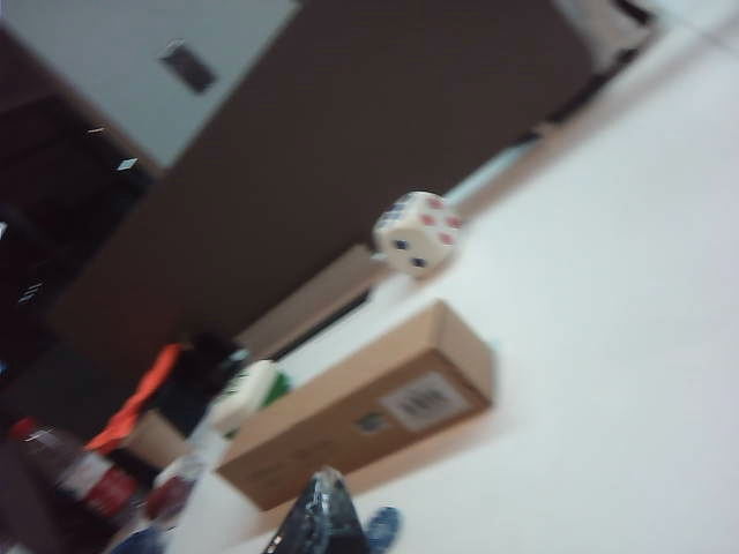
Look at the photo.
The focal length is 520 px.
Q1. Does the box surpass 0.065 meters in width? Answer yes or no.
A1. yes

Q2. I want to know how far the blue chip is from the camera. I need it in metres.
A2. 0.377 meters

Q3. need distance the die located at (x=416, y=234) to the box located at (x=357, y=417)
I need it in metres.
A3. 0.270 meters

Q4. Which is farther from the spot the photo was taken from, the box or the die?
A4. the die

